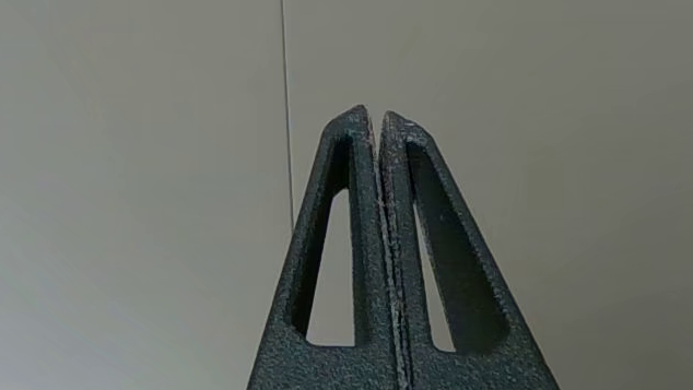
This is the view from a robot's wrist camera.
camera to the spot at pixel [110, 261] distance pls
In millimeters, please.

422 mm

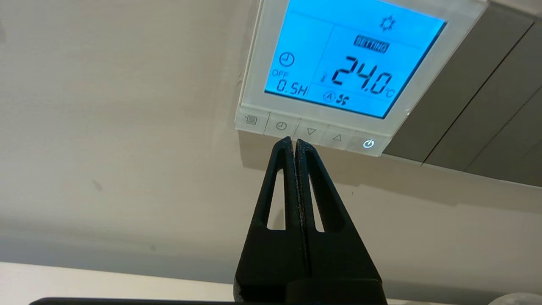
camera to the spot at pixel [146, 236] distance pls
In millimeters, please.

250 mm

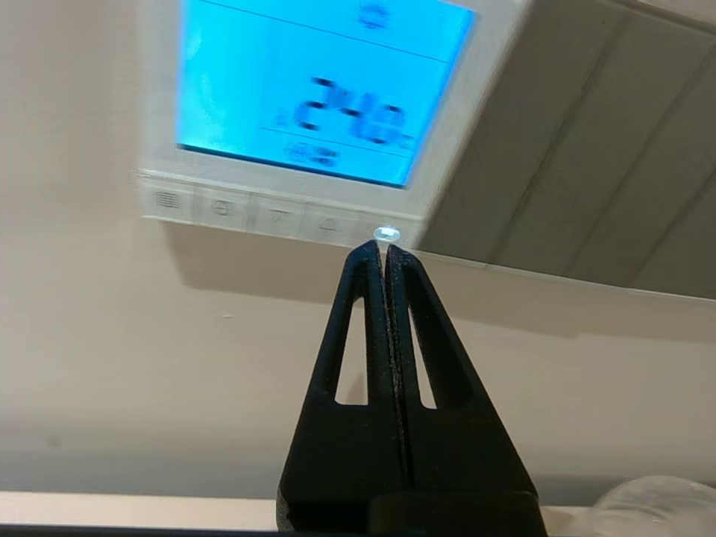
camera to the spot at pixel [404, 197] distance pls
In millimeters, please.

147 mm

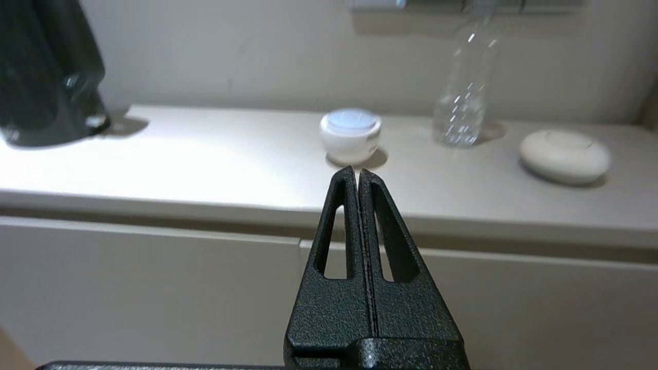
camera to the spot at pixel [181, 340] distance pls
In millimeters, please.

508 mm

